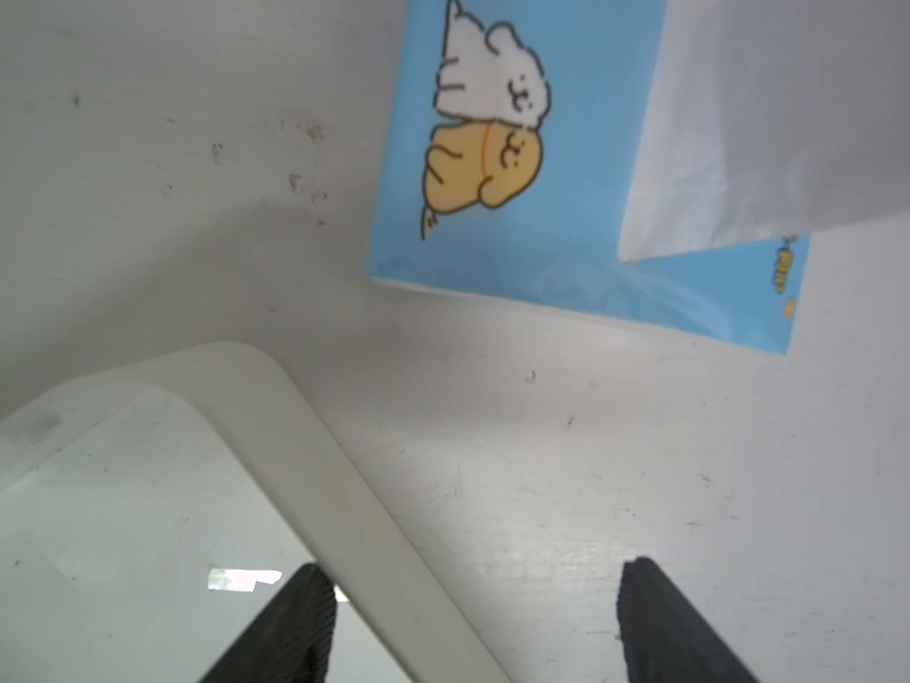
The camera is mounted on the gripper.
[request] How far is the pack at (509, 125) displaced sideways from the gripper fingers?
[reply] right 0.5cm
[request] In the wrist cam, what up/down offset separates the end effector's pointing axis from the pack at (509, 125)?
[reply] up 7.9cm
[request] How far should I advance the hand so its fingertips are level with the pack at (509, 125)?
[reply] around 2.7cm
